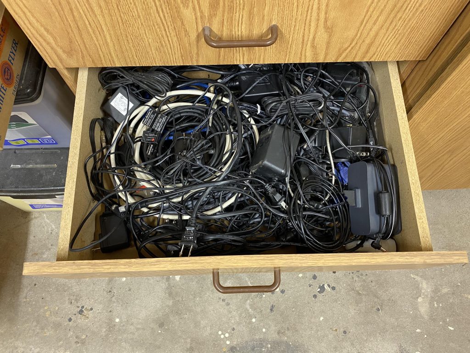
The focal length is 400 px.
Let's figure out how wide the black power brick at pixel (371, 199) is.
around 7.0 cm

